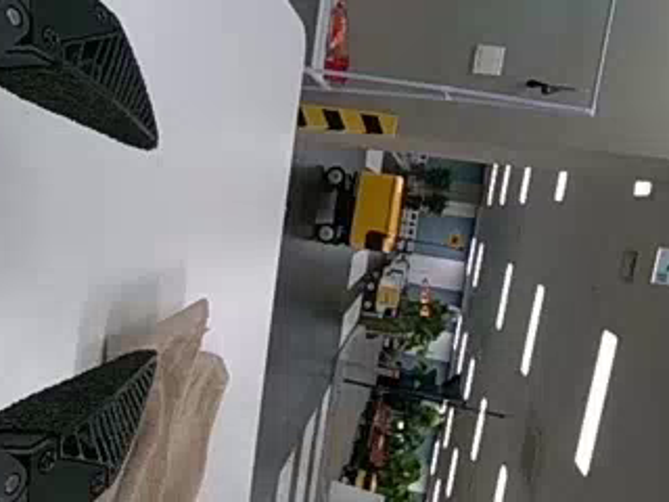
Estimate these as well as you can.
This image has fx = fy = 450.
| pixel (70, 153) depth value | 26.5 centimeters |
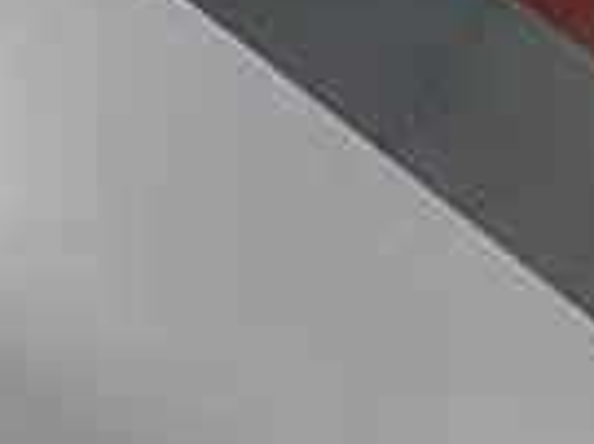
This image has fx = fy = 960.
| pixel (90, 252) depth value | 28.1 centimeters |
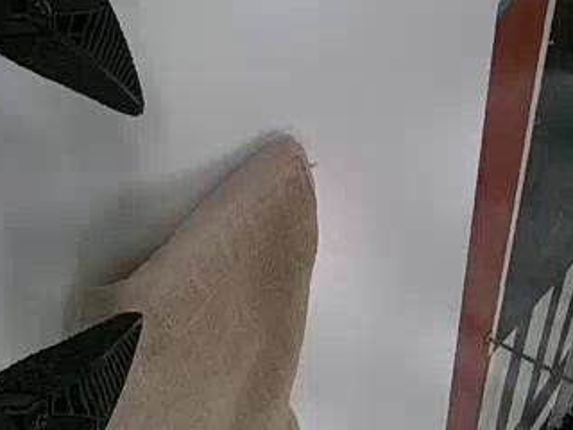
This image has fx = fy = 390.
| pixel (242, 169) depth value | 26.9 centimeters |
